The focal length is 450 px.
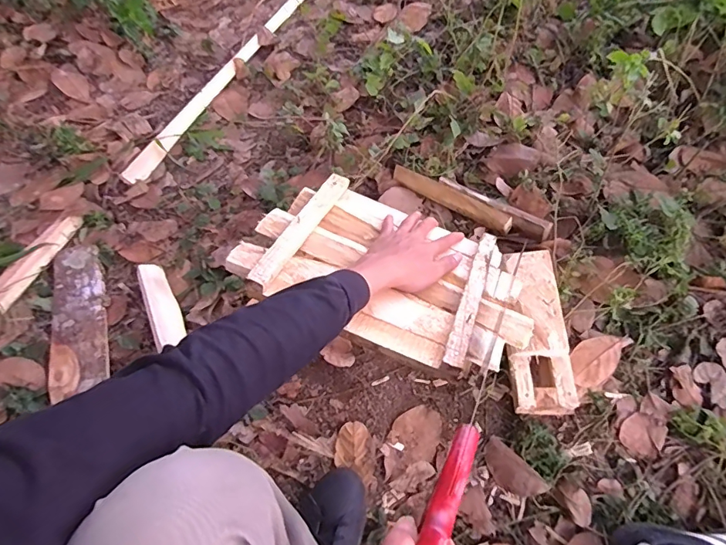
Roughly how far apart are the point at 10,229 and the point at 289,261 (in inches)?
28.56

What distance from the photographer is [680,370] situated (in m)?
0.704

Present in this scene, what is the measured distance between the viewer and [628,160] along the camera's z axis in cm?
90.5

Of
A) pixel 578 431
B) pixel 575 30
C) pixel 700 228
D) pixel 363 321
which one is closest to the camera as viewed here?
pixel 363 321

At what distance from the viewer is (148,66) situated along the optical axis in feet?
3.923

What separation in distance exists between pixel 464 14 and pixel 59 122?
103.3 centimetres

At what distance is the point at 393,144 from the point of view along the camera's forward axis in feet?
3.097

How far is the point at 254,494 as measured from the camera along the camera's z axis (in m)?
0.298

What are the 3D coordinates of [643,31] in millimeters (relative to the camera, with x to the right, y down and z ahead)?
(686, -588, 1068)

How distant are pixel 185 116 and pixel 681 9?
1122 millimetres

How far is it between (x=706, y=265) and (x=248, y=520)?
2.843 ft

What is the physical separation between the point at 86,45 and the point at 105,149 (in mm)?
367

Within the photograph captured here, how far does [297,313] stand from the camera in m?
0.426

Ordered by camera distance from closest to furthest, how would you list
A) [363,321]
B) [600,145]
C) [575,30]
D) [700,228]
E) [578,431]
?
[363,321] < [578,431] < [700,228] < [600,145] < [575,30]

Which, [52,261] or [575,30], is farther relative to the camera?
[575,30]

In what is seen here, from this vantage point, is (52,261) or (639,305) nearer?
(639,305)

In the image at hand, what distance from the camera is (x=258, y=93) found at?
114.1 cm

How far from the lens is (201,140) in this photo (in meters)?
1.049

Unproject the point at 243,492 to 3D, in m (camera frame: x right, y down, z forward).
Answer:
(-0.073, 0.136, 0.285)

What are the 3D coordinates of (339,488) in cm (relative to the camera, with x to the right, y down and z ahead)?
(-3.4, 31.6, 66.9)

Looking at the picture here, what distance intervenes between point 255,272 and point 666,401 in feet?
2.151

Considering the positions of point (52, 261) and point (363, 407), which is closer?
point (363, 407)

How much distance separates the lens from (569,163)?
89.1 cm
